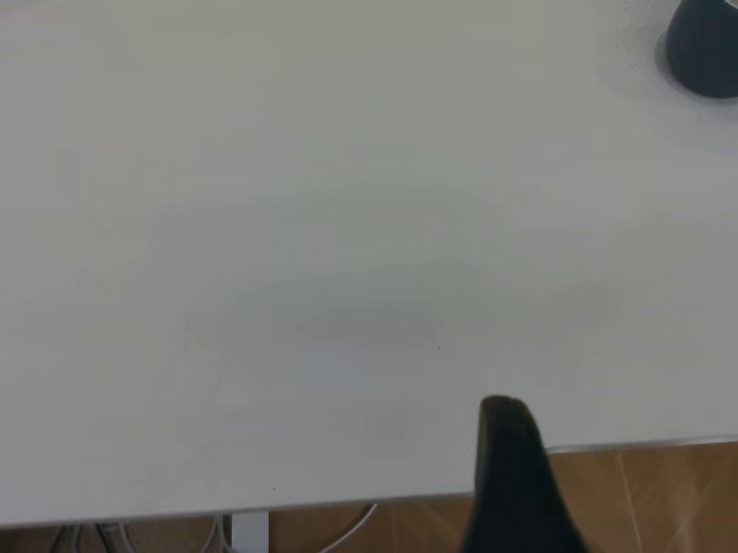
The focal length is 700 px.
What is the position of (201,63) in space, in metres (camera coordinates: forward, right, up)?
(0.599, -0.148, 0.187)

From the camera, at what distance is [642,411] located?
0.468 meters

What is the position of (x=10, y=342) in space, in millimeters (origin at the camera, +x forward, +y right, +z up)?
(490, -251, -40)

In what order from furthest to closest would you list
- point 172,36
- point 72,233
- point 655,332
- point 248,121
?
1. point 172,36
2. point 248,121
3. point 72,233
4. point 655,332

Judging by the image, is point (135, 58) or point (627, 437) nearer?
point (627, 437)

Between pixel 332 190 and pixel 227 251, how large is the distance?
0.305ft

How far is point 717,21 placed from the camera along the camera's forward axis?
1.716 ft

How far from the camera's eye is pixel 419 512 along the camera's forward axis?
139.1 centimetres

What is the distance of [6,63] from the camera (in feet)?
1.968

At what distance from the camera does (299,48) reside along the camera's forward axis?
0.607m

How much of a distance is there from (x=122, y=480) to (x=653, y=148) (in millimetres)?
457

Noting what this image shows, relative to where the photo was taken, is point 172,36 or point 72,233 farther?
point 172,36

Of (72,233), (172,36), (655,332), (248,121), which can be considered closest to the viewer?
(655,332)

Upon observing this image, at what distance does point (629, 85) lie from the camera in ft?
1.929

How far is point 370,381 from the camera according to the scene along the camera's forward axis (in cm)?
47.6

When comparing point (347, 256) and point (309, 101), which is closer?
point (347, 256)

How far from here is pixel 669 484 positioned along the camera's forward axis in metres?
1.429

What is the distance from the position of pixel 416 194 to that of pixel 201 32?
0.806 ft

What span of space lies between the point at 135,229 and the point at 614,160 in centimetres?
37.0

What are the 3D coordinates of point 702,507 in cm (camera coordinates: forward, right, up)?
(141.1, 64.4, -44.2)

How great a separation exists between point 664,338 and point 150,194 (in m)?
0.390

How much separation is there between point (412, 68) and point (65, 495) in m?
0.415

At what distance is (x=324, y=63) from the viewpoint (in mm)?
599
